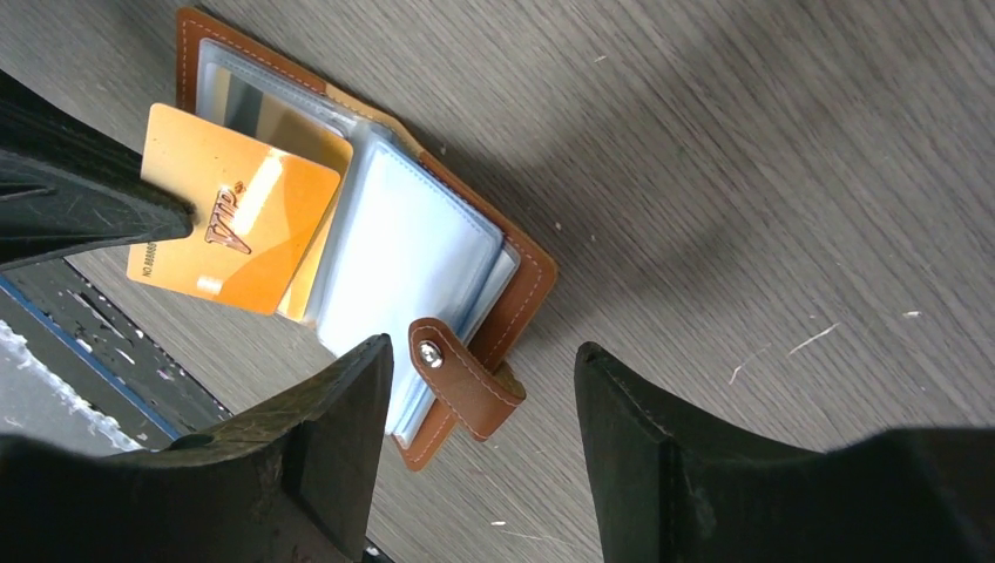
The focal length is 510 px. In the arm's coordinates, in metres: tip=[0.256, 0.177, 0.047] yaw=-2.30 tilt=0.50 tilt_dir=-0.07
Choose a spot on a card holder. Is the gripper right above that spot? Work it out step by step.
Card holder: pixel (478, 389)
Going straight down, the gripper lands at: (481, 349)
Gap right in the picture: about 0.001 m
Gap up in the picture: about -0.011 m
Picture right, in the arm's axes = (cos(yaw), sin(yaw)) = (cos(-2.30), sin(-2.30)) = (-0.666, -0.746)
Picture up, in the arm's axes = (-sin(yaw), cos(yaw)) = (0.746, -0.666)
Move = gap right * picture right + gap up * picture up = 0.001 * (-0.666, -0.746) + (-0.011) * (0.746, -0.666) = (-0.009, 0.007) m
Target = tip + move = (0.256, 0.177) + (-0.009, 0.007) = (0.247, 0.184) m
Distance to move = sqrt((-0.009)^2 + 0.007^2) = 0.011 m
Lined up (within 0.02 m)? 0.011 < 0.02, so yes
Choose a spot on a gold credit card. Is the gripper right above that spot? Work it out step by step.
Gold credit card: pixel (261, 192)
Going straight down, the gripper lands at: (481, 349)
Gap right in the picture: about -0.079 m
Gap up in the picture: about 0.036 m
Picture right, in the arm's axes = (cos(yaw), sin(yaw)) = (cos(-2.30), sin(-2.30)) = (-0.666, -0.746)
Picture up, in the arm's axes = (-sin(yaw), cos(yaw)) = (0.746, -0.666)
Move = gap right * picture right + gap up * picture up = -0.079 * (-0.666, -0.746) + 0.036 * (0.746, -0.666) = (0.079, 0.035) m
Target = tip + move = (0.256, 0.177) + (0.079, 0.035) = (0.335, 0.212) m
Distance to move = sqrt(0.079^2 + 0.035^2) = 0.086 m
Lined up (within 0.02 m)? 0.086 >= 0.02, so no
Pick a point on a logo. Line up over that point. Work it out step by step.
Logo: pixel (218, 233)
Going straight down, the gripper lands at: (481, 349)
Gap right in the picture: about -0.099 m
Gap up in the picture: about 0.020 m
Picture right, in the arm's axes = (cos(yaw), sin(yaw)) = (cos(-2.30), sin(-2.30)) = (-0.666, -0.746)
Picture up, in the arm's axes = (-sin(yaw), cos(yaw)) = (0.746, -0.666)
Move = gap right * picture right + gap up * picture up = -0.099 * (-0.666, -0.746) + 0.020 * (0.746, -0.666) = (0.081, 0.061) m
Target = tip + move = (0.256, 0.177) + (0.081, 0.061) = (0.337, 0.238) m
Distance to move = sqrt(0.081^2 + 0.061^2) = 0.101 m
Lined up before the move (within 0.02 m)? 0.101 >= 0.02, so no
